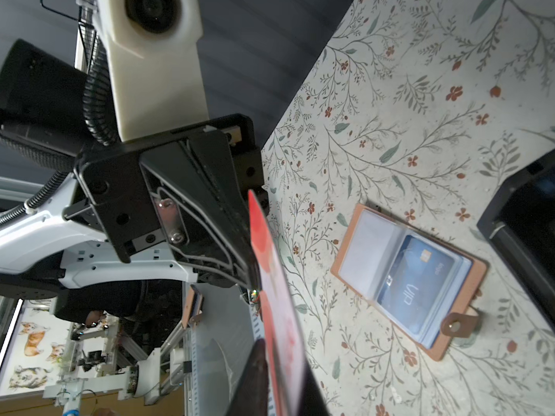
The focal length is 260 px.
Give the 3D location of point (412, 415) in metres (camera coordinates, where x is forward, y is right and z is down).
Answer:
(0.274, 0.143, 0.204)

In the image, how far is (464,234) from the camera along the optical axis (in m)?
0.26

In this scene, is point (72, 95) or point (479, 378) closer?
point (72, 95)

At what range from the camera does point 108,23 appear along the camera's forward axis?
98 mm

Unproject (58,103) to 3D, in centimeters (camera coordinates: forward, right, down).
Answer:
(16.7, -13.9, -6.2)

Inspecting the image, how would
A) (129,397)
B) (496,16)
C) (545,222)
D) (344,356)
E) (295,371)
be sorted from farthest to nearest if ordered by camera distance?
(129,397) > (344,356) > (496,16) > (545,222) > (295,371)

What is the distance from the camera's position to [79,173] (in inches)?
4.86

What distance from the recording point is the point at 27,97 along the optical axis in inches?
6.25

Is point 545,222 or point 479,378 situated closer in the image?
point 545,222

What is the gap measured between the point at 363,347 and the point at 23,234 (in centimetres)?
40.7

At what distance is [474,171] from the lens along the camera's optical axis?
0.26 m

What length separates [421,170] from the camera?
308 millimetres

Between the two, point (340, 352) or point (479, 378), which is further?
point (340, 352)

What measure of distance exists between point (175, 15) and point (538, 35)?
31.8cm

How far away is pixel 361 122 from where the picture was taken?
398 mm

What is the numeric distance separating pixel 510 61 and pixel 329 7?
0.37 m

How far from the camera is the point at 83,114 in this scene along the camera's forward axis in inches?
6.79

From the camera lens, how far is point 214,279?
15.2 centimetres

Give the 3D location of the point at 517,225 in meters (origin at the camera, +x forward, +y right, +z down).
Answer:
(0.197, 0.183, 0.013)

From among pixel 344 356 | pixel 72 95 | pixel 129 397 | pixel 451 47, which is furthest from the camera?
pixel 129 397

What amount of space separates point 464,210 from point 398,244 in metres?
0.07

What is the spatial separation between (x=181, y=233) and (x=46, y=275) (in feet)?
1.22
